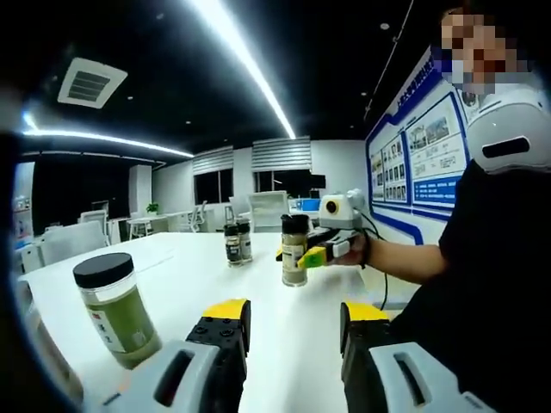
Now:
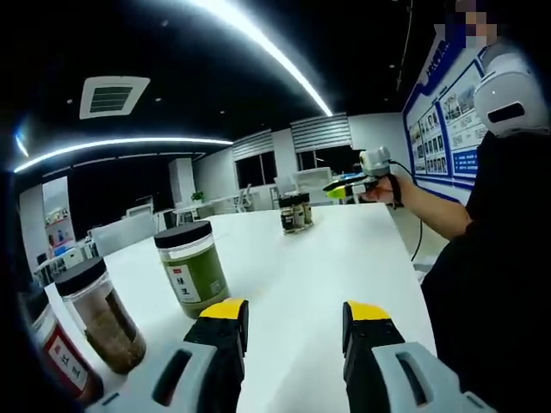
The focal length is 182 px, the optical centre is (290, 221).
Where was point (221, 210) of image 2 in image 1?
[175, 225]
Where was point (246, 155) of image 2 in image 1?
[205, 170]
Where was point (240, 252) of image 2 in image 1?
[179, 284]
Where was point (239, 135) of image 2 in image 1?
[201, 149]
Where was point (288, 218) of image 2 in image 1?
[234, 248]
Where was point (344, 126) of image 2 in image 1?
[306, 149]
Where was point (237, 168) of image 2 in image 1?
[195, 182]
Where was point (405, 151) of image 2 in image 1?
[364, 179]
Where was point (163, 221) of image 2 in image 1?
[117, 229]
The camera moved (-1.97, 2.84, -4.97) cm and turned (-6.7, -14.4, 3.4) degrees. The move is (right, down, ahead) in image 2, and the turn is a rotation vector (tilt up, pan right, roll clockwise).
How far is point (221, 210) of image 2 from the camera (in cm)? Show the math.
In image 1: (175, 225)
Lens distortion: too large to triangulate
Depth by eye ≈ 411.9 cm
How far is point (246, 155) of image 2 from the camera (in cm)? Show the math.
In image 1: (205, 170)
Lens distortion: too large to triangulate
Depth by eye ≈ 522.7 cm
